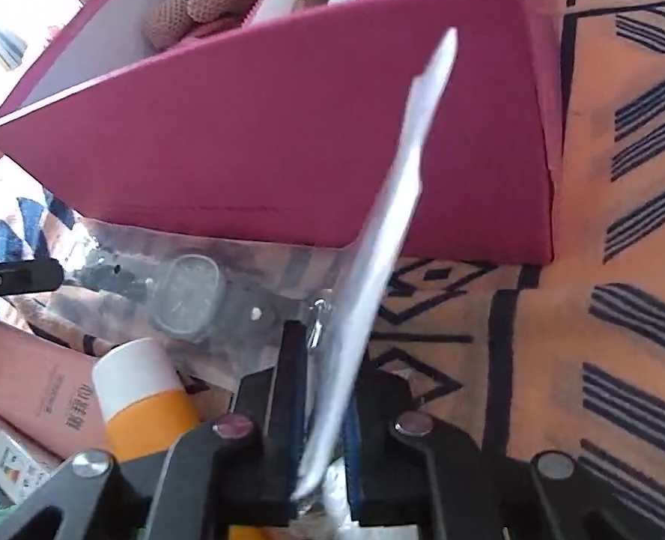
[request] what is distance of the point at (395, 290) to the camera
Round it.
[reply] It's 0.17 m away.
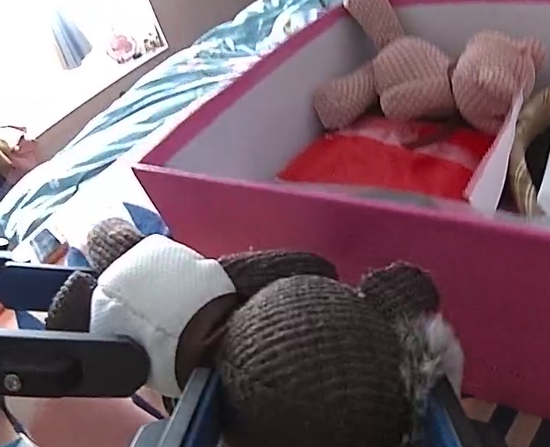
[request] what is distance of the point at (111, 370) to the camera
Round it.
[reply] It's 0.12 m away.
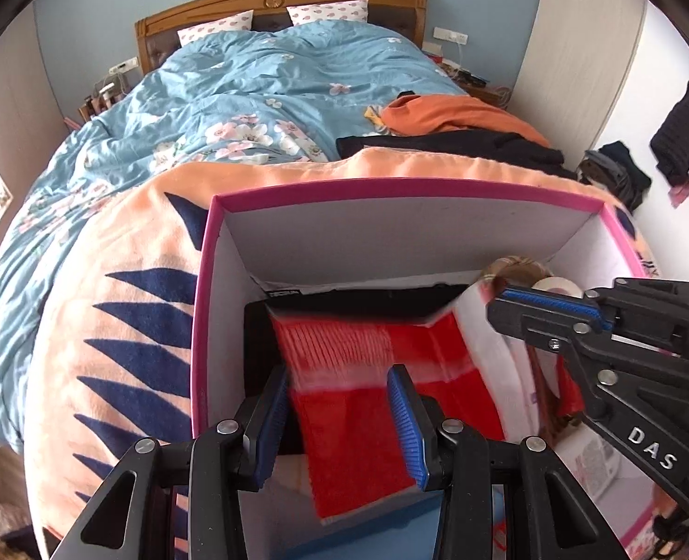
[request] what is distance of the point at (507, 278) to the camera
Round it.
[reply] It's 0.21 m away.
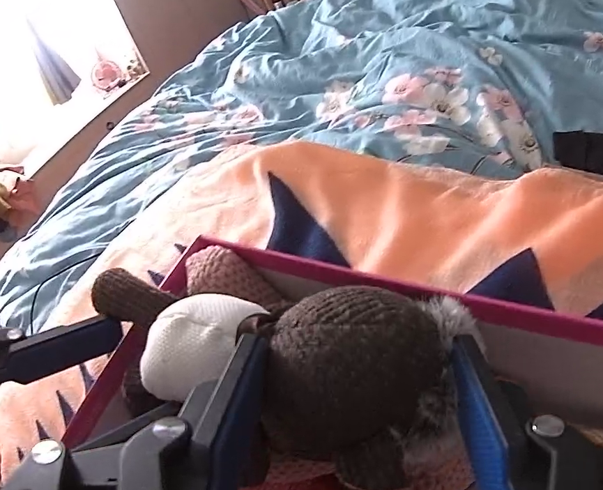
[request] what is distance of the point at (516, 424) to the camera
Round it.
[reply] It's 0.07 m away.
